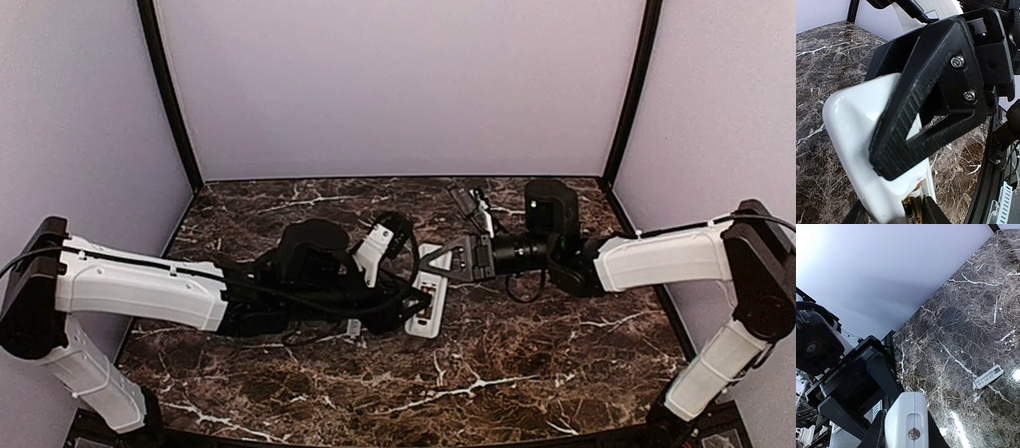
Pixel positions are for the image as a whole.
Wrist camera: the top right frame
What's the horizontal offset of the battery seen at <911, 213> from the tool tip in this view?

Right 0.010m

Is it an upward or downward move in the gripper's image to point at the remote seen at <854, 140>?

Up

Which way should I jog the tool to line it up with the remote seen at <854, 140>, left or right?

Left

